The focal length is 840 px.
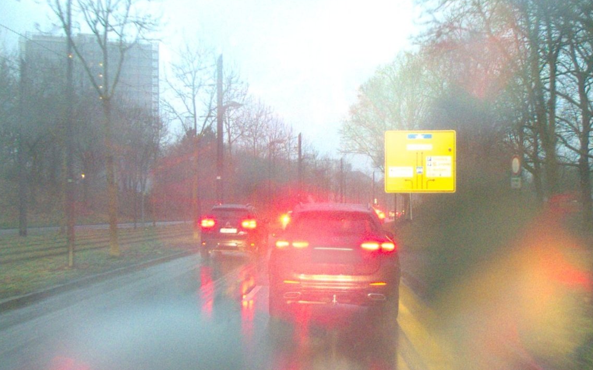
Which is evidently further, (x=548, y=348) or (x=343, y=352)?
(x=343, y=352)

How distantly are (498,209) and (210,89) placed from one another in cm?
1566

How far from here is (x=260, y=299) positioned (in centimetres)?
1094

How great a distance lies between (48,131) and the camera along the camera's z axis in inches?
1843

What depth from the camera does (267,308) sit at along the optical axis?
10.9 meters

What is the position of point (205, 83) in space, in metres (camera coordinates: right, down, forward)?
(-3.76, -4.01, 35.42)

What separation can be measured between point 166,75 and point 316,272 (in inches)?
1008

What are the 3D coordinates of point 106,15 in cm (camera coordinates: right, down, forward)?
(-508, -431, 2294)

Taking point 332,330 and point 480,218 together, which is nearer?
point 332,330

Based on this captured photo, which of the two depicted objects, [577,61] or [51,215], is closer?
[577,61]

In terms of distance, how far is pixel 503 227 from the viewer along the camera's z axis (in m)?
41.3

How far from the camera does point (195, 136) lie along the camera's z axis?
1398 inches

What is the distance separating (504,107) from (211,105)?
14889 millimetres

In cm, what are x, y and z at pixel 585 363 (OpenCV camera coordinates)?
(262, 154, 752)

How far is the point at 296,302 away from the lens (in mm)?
10963

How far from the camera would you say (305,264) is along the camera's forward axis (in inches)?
432

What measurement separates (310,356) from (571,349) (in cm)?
373

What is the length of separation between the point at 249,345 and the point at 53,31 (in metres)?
13.3

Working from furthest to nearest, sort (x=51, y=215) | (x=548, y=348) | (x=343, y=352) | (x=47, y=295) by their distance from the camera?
(x=51, y=215) → (x=47, y=295) → (x=343, y=352) → (x=548, y=348)

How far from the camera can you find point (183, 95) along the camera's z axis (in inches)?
1374

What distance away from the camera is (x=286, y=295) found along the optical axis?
432 inches

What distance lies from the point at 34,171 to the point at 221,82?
4064cm

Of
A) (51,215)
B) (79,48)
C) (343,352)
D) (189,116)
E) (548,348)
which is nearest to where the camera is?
(548,348)
